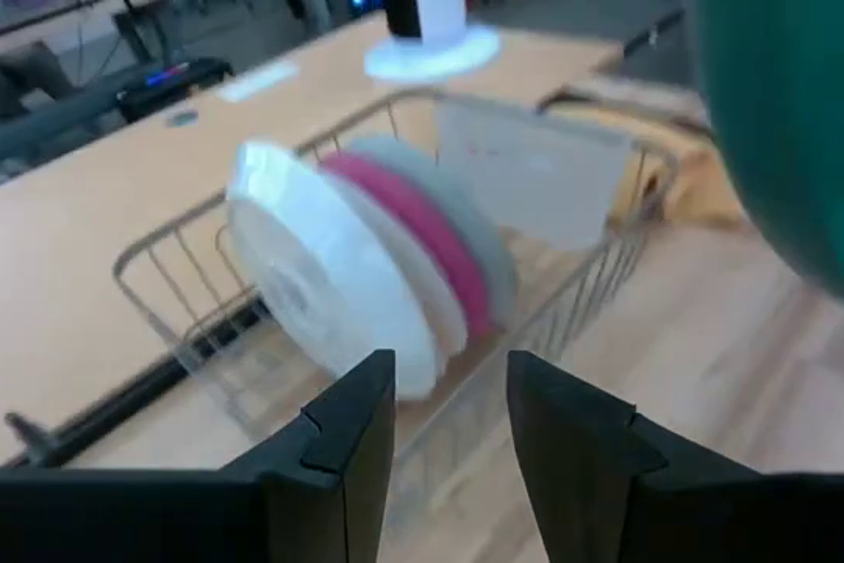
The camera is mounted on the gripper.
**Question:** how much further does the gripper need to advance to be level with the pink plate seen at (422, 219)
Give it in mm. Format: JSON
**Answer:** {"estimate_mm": 246}

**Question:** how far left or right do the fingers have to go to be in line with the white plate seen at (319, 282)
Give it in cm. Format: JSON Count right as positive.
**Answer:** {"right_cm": -6.5}

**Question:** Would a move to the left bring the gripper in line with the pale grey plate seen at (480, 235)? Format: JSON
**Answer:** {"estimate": false}

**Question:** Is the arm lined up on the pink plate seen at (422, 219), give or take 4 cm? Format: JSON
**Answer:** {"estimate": true}

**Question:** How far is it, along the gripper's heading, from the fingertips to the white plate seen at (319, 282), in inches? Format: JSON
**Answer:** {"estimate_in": 8.3}

